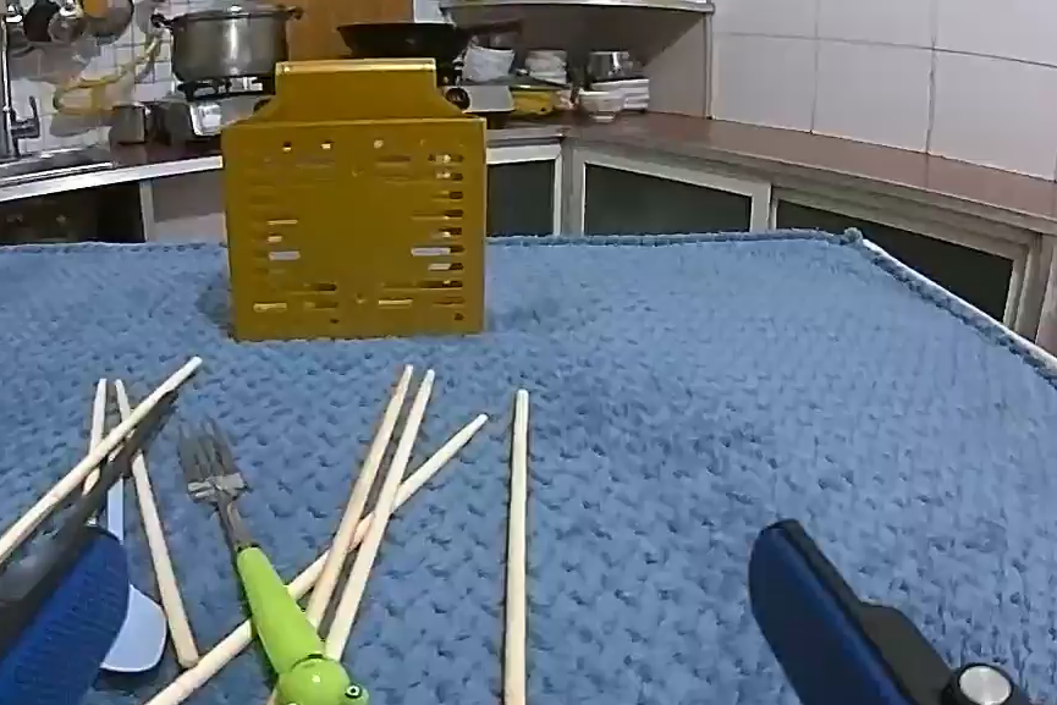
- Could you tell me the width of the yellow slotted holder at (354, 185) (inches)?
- Approximately 6.0 in
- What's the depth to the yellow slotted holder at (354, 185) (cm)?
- Approximately 42.4 cm
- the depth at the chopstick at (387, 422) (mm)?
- Approximately 326 mm
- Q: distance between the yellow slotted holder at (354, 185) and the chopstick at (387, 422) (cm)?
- Approximately 15.7 cm
